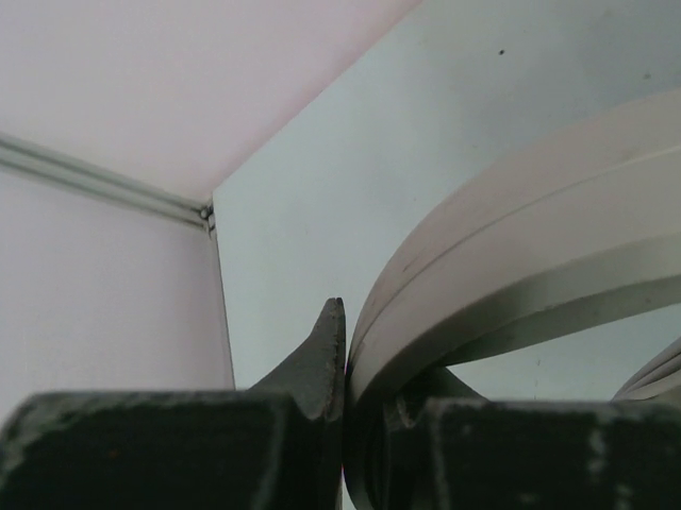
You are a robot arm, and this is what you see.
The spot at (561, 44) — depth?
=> 38.3 cm
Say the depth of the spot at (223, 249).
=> 65.4 cm
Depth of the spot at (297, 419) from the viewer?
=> 4.1 cm
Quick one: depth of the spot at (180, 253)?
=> 71.3 cm
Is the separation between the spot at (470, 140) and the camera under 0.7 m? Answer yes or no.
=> Yes
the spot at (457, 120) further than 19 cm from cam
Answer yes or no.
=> Yes
